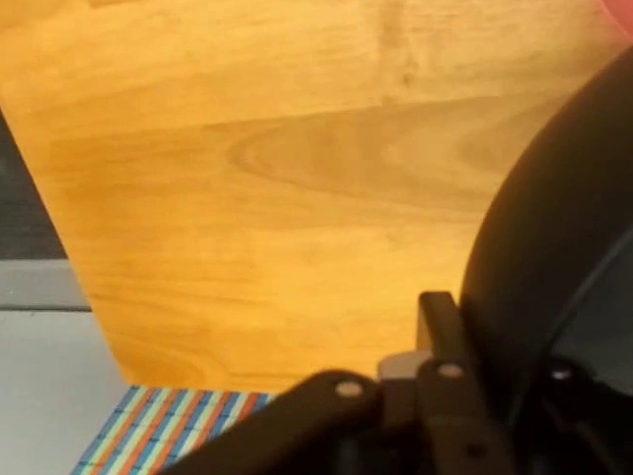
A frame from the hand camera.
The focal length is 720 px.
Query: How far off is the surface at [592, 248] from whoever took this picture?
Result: 11.3 cm
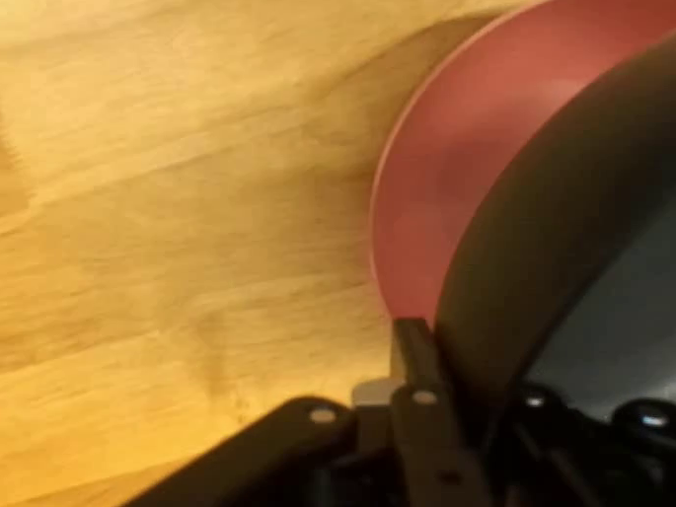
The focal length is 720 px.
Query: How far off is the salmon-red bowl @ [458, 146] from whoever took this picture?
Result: 33.1 cm
